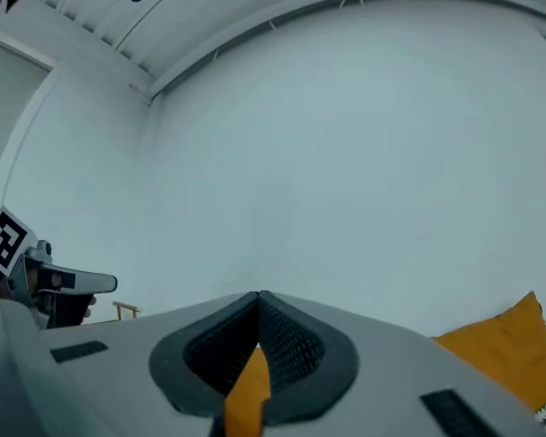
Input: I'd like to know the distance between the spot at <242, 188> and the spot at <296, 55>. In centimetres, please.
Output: It comes to 89.8 cm.
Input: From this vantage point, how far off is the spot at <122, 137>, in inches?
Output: Its depth is about 40.8 in.
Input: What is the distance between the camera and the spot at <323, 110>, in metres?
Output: Roughly 0.689 m.
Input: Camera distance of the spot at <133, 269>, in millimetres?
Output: The depth is 1038 mm.
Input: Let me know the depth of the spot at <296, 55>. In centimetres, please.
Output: It's about 80.2 cm away.
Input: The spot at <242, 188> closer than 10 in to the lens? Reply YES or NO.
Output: NO
